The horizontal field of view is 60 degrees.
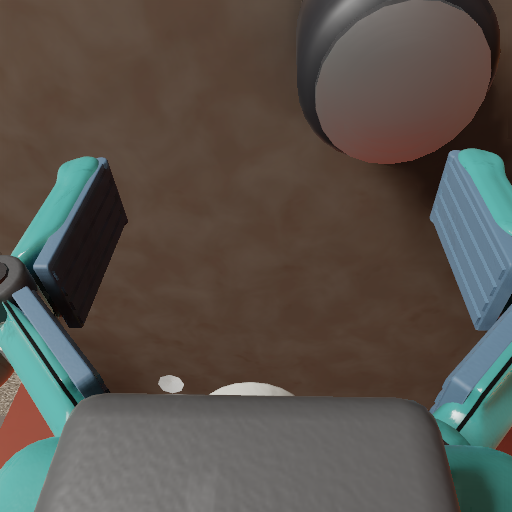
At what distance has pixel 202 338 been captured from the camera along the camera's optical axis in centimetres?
50.2

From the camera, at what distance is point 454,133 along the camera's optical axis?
21.2 centimetres

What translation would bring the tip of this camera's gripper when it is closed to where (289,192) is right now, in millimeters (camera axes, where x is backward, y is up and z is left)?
(-212, 29, -21)

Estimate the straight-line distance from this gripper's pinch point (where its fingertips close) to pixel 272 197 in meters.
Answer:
0.218

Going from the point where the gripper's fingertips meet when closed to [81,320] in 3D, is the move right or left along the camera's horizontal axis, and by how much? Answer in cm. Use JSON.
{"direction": "left", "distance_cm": 5.0}

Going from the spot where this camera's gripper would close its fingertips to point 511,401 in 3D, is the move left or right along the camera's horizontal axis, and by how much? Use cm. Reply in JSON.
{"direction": "right", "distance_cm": 4.0}

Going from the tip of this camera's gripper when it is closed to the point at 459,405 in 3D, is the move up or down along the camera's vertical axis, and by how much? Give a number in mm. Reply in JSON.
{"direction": "down", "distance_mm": 47}

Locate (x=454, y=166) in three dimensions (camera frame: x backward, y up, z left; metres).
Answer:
(-0.119, 0.024, -0.053)

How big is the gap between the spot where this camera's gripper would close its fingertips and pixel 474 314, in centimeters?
6.5

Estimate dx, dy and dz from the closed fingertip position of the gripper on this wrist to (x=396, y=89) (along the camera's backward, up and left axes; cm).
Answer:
(-6.1, 5.2, -5.6)

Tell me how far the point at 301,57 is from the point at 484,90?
83 mm

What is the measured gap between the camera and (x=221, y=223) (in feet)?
1.227

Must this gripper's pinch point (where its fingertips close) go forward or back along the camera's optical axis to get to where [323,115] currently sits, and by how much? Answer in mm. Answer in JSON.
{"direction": "forward", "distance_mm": 74}

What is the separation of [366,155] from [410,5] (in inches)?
2.69

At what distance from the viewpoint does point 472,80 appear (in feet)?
0.628

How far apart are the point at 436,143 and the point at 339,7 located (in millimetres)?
78

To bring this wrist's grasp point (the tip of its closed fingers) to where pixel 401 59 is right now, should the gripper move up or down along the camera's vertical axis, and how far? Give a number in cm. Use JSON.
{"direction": "up", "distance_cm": 6.1}

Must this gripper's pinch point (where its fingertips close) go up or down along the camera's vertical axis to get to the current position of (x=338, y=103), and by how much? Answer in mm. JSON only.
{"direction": "up", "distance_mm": 48}

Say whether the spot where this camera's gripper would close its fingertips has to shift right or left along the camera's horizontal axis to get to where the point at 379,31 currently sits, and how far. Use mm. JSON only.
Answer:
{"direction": "right", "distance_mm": 44}

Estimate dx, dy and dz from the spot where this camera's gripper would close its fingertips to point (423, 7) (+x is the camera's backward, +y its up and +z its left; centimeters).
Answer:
(-3.9, 7.6, -6.0)
